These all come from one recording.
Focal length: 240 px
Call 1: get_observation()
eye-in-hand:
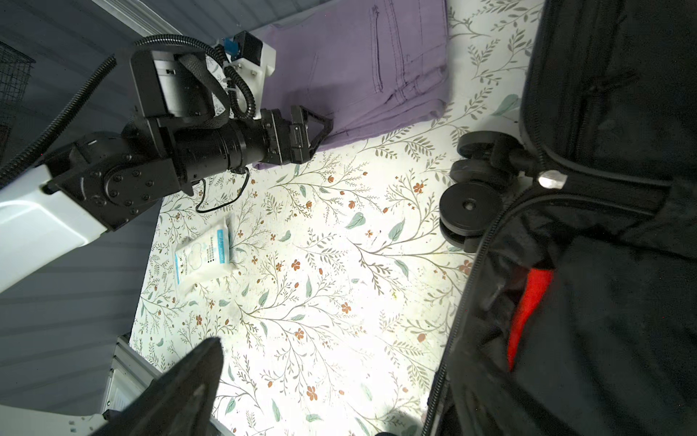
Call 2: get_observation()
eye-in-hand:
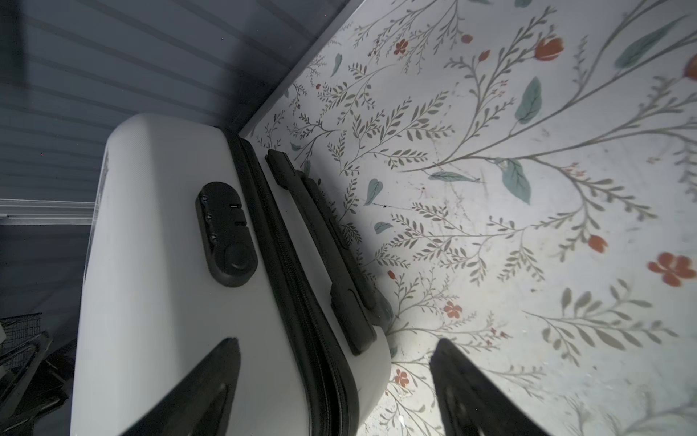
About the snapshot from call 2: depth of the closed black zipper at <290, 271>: 7.7 inches
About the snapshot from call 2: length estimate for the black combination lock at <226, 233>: 3.2 inches
